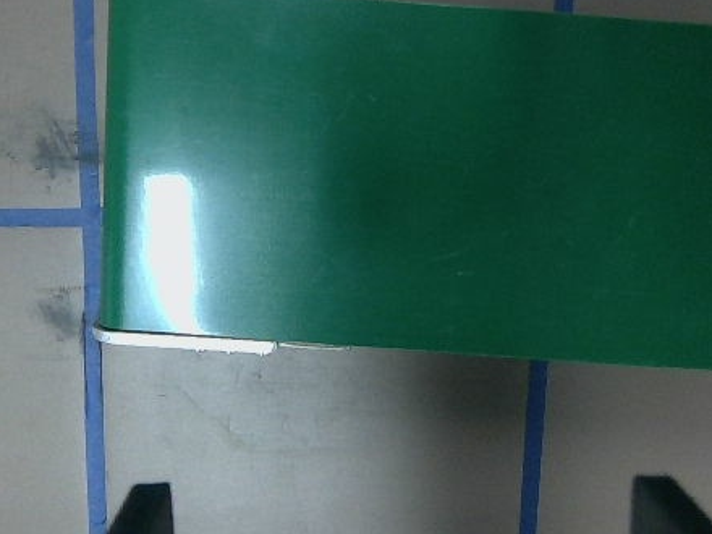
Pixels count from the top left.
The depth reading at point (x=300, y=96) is 31.6 centimeters.
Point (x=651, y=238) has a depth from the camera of 33.0 centimeters.
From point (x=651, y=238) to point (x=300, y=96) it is 16.5 centimeters.
